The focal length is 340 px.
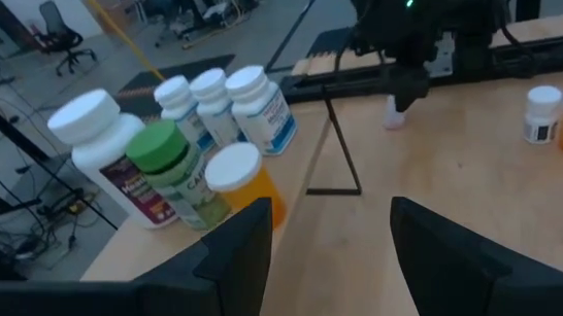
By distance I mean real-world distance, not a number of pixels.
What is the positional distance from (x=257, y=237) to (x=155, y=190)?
244mm

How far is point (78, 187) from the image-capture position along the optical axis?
101.39 inches

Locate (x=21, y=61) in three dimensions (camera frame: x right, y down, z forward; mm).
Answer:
(-4048, -1514, 5402)

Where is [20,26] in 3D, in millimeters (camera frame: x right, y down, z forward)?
(-4006, -2031, 5324)

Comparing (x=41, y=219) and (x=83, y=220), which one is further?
(x=41, y=219)

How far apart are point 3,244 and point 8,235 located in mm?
97

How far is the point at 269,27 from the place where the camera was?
3.650m

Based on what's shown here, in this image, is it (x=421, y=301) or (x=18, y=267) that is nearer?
(x=421, y=301)

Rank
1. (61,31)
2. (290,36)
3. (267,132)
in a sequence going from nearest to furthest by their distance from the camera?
(267,132) < (290,36) < (61,31)

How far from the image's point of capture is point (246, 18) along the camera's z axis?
13.802 feet

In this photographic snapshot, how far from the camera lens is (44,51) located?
5.424 m

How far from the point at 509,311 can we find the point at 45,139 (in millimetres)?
4020

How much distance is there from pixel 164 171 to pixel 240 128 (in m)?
0.098

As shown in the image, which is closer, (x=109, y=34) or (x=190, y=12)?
(x=190, y=12)

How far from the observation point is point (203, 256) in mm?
69

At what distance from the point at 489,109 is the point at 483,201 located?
17.5cm

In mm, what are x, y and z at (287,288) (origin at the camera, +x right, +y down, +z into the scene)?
(7, 157, 401)

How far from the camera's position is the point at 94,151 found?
27.3 centimetres

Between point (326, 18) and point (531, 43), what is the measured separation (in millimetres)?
3058

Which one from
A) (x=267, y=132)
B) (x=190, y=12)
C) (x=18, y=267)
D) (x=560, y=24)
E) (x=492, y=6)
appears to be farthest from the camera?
(x=190, y=12)

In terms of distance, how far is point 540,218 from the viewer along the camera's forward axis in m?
0.340

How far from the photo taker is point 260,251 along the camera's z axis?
0.088 m

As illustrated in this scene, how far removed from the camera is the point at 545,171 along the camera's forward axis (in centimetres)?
37.6
